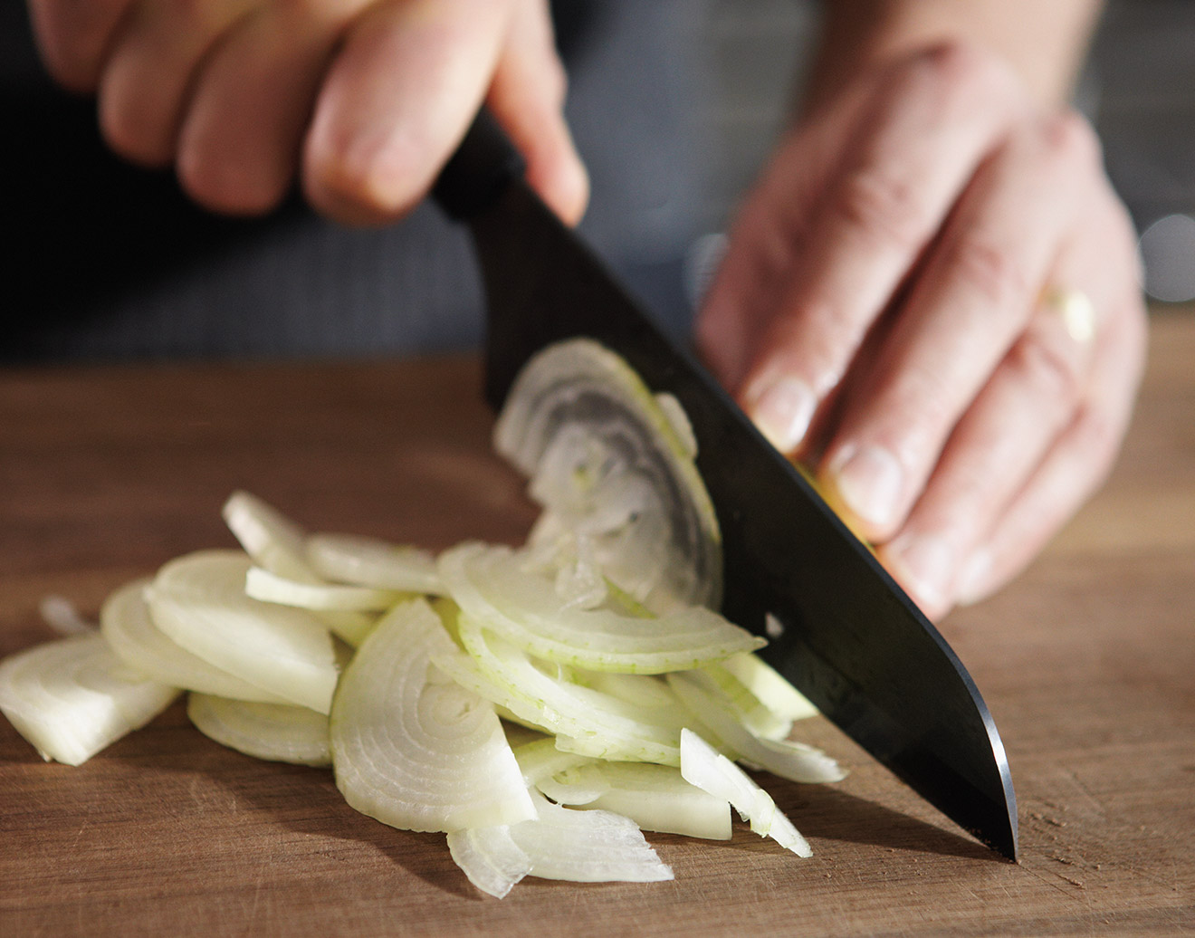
Of the knife at (750, 504) and point (4, 440), the camera is closer to the knife at (750, 504).
The z-distance from the camera to the sliced onion at (581, 628) is 0.295 m.
Measured from the camera, the closer of point (75, 727) and point (1005, 528) is point (75, 727).
The range from the camera to point (481, 195) is 0.373 m.
A string stretched from the knife at (750, 504) to the sliced onion at (581, 628) would measure 0.044 m.
